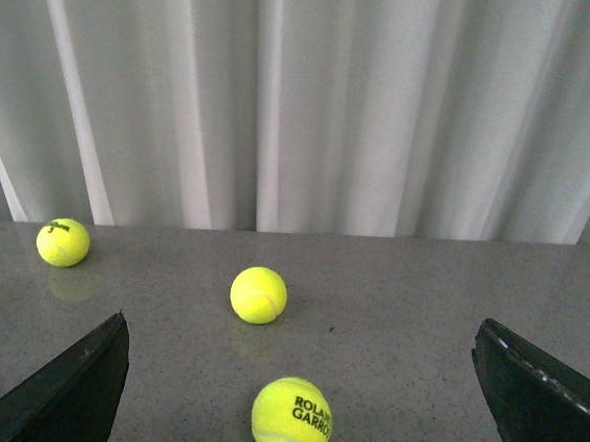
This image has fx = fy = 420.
In the gripper frame, how far must I translate up or down so I'm aligned with the ball located at column 291, row 416? (in centimeters) Answer: 21.7 centimeters down
How much farther forward along the tool axis is the ball located at column 291, row 416 than the fingertips? (in centimeters) Answer: roughly 13.4 centimeters
